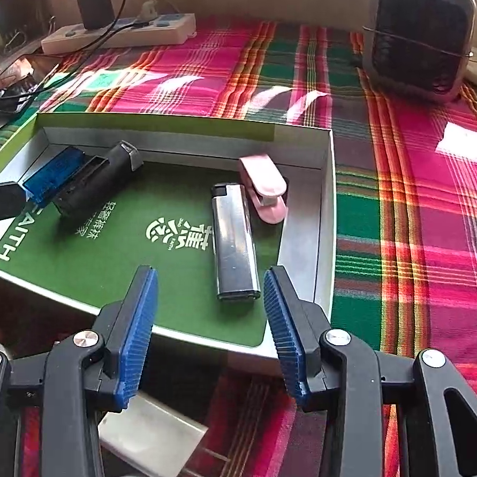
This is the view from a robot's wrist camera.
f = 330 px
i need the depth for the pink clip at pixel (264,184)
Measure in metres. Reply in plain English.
The pink clip at pixel (264,184) sits about 0.187m away.
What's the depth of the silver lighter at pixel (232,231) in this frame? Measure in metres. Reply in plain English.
It's about 0.184m away.
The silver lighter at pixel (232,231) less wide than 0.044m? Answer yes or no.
yes
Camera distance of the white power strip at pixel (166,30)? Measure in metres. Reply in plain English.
Depth: 0.412m.
